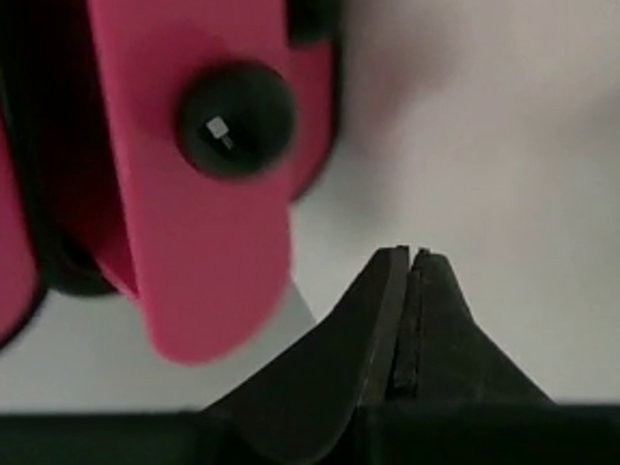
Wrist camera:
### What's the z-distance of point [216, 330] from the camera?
26.5 cm

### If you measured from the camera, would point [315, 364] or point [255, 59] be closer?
Point [315, 364]

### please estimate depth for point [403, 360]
9.4 cm

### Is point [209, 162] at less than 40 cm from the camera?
Yes

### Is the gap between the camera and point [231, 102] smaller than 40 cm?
Yes

